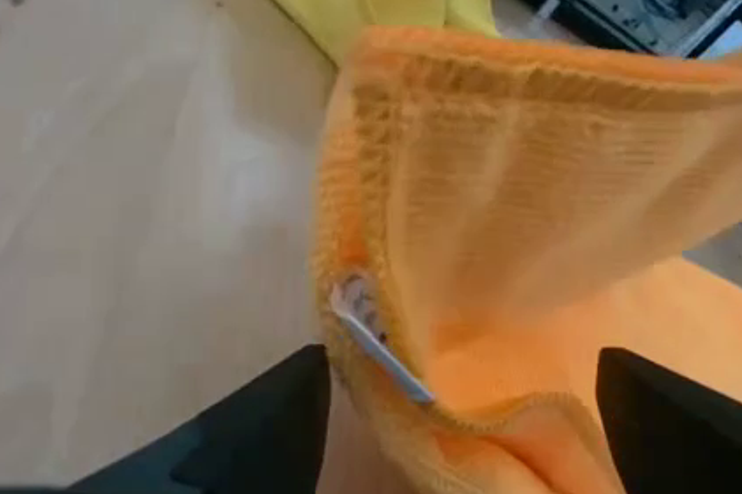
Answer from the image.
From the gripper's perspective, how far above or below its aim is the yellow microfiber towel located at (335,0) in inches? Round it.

3 up

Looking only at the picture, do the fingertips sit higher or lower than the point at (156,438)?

higher

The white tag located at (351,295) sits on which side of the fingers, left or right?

left

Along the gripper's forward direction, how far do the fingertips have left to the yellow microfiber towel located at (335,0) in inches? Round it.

6

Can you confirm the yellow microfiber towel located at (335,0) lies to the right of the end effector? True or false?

false

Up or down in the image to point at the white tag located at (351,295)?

up

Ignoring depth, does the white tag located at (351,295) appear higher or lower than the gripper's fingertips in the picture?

higher

